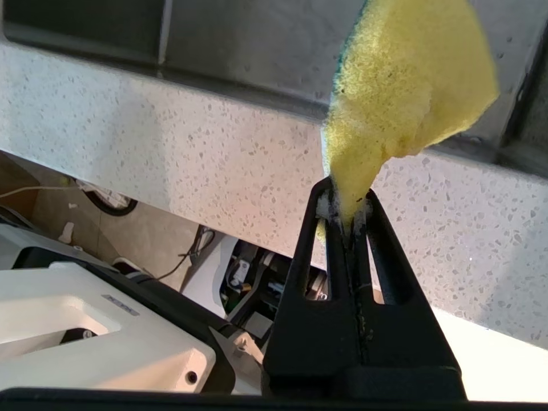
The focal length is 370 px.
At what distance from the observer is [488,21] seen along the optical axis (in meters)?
0.378

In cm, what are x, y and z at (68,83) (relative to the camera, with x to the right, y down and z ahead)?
(-17.8, -10.7, 33.5)

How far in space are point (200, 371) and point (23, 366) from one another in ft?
0.494

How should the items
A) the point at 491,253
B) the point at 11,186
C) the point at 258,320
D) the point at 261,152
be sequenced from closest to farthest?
the point at 491,253 → the point at 261,152 → the point at 258,320 → the point at 11,186

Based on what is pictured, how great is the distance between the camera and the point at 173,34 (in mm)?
527

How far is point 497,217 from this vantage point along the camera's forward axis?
21.5 cm

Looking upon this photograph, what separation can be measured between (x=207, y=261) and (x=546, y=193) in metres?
1.000

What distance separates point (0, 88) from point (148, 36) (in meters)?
0.222

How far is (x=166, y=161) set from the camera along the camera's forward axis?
30.8 cm

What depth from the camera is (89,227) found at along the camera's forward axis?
1.637m

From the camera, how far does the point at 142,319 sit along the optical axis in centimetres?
35.5

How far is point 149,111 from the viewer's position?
307mm

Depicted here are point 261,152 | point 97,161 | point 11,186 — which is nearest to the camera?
point 261,152

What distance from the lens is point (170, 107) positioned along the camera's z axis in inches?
11.76

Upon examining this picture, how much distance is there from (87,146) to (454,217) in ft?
1.006

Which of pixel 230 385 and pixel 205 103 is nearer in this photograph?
pixel 205 103

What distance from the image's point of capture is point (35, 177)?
1.689 meters

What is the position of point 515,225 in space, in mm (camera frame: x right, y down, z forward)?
(147, 12, 212)

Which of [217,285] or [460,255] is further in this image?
[217,285]

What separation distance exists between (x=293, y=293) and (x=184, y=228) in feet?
4.533

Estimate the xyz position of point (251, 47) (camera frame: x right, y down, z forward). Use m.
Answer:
(-0.029, -0.201, 0.472)

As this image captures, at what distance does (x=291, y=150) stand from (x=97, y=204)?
1.499m

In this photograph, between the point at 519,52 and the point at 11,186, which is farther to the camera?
the point at 11,186
